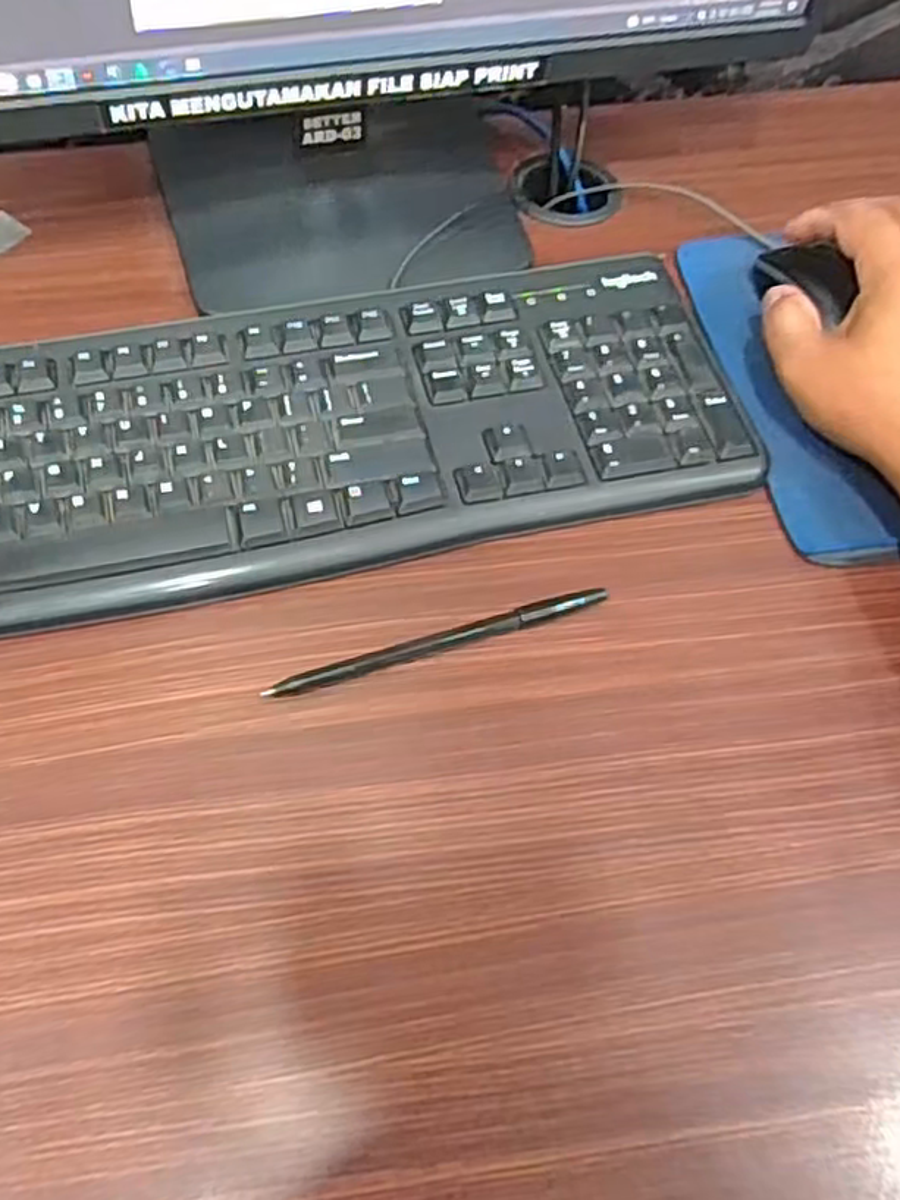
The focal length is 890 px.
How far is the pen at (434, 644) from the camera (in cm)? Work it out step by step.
Edges: (261, 696), (608, 593)
Actual size across the line of sight ≈ 15.2 cm
Apparent size = sqrt((608 - 261)^2 + (696 - 593)^2) = 362 px
Distance = focal length * actual size / apparent size = 890 * 15.2 / 362 = 37.4 cm
